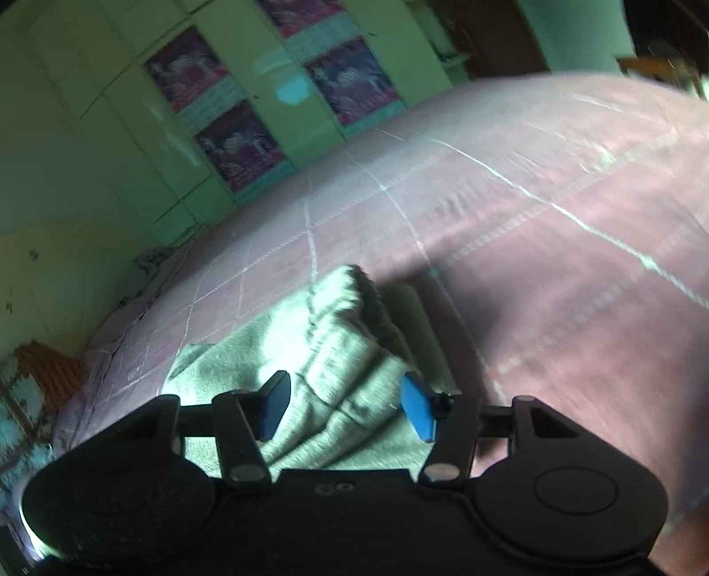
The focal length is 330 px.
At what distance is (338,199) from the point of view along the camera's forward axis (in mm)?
625

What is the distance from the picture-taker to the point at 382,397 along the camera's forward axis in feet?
0.62

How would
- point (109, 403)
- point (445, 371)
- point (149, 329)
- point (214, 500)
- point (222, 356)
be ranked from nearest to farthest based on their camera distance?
point (214, 500), point (445, 371), point (222, 356), point (109, 403), point (149, 329)

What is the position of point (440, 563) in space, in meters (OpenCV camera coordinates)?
(0.013, 0.038, 0.036)

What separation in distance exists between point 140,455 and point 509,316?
23.3 cm

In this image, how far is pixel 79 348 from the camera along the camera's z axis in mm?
947

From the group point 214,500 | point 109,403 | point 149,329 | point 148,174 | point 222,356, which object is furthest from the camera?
point 148,174

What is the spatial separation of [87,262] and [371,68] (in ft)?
5.86

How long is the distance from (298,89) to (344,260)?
159.4cm

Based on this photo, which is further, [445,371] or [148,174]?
[148,174]

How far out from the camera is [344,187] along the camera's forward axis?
66.3 centimetres

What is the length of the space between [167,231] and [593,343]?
7.158 feet

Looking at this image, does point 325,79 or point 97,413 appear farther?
point 325,79

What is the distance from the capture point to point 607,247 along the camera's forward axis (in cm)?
20.2

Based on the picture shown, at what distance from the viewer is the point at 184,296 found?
28.55 inches

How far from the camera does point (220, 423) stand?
0.08 meters

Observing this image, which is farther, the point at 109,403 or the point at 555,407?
the point at 109,403

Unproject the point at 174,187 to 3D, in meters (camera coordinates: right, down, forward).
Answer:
(-1.053, -0.693, 1.710)

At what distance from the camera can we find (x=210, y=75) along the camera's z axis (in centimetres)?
140.0

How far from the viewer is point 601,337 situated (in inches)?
6.22

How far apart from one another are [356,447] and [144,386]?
505 millimetres

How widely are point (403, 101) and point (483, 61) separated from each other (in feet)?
3.27

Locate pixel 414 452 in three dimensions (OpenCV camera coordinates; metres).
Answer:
(0.037, 0.086, 0.172)
